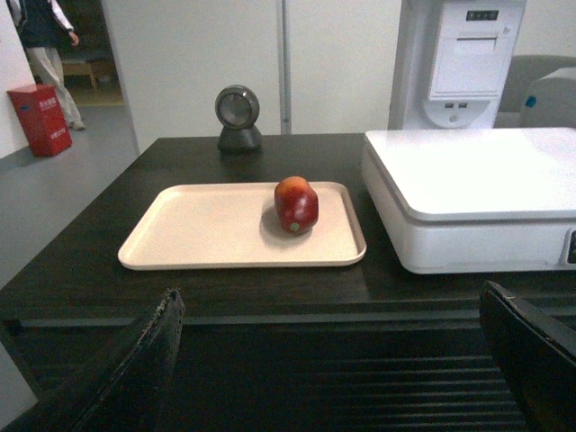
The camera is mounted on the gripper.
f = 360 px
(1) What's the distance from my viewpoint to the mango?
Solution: around 46.1 centimeters
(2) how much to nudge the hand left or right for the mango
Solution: left 0.8 centimeters
